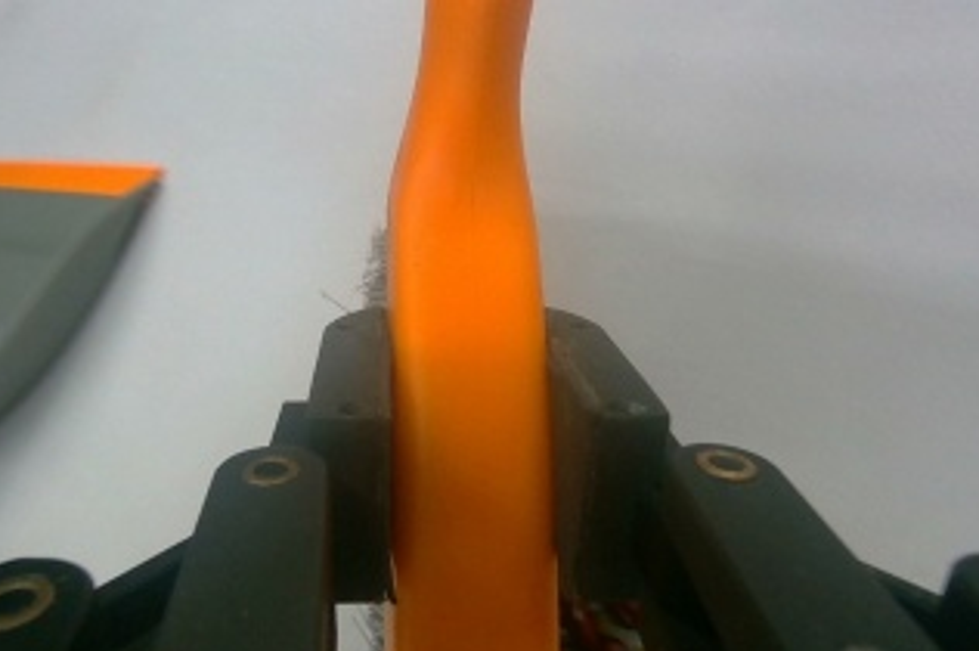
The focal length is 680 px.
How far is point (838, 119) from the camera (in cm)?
15.3
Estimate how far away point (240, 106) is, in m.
0.242
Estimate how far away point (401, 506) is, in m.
0.086
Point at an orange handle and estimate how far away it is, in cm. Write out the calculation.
Location: (475, 621)
Opposite edges: (395, 372), (543, 372)
Span in the image = 543 − 395 = 148 px
Actual span ≈ 1.9 cm
Distance = focal length × actual span ÷ span in the image = 680 × 1.9 ÷ 148 = 8.7 cm
